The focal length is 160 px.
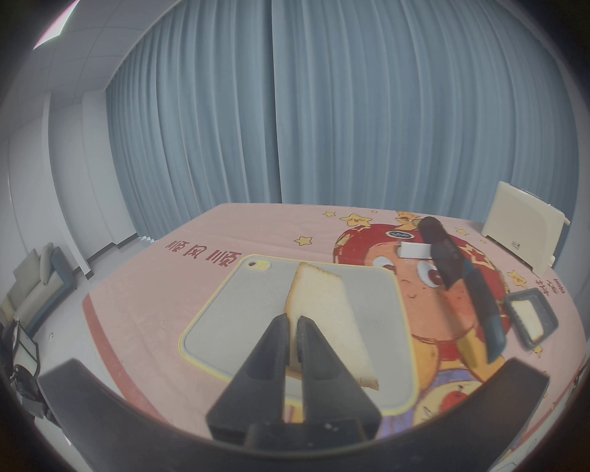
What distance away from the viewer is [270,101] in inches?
30.67

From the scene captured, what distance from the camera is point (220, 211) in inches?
21.27

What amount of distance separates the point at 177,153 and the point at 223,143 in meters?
0.59

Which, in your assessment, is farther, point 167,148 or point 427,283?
point 167,148

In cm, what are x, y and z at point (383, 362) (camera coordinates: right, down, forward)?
(8.5, 12.1, 11.6)

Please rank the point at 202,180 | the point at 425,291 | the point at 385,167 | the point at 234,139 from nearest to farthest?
1. the point at 425,291
2. the point at 385,167
3. the point at 234,139
4. the point at 202,180

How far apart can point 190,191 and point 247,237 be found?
1.40 m

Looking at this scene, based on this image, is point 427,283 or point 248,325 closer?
point 248,325

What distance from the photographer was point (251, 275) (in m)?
0.24

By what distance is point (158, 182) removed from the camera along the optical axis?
139.2 centimetres

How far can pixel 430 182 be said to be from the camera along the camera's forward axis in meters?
0.75

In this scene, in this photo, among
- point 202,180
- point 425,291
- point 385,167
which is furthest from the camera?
point 202,180

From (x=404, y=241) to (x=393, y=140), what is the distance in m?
0.73

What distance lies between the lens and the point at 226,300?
200 mm

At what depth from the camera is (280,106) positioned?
0.76 metres

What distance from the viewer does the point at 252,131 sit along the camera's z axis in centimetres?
89.1

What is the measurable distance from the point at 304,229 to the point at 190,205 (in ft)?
4.97

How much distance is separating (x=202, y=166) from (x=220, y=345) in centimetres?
142.2

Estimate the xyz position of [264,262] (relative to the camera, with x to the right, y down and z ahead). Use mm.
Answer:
(-53, 45, 269)

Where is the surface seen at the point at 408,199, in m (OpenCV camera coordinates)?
(0.678, -0.222, 0.826)

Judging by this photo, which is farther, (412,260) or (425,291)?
(412,260)

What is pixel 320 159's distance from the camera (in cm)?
88.2

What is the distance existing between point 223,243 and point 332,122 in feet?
2.92
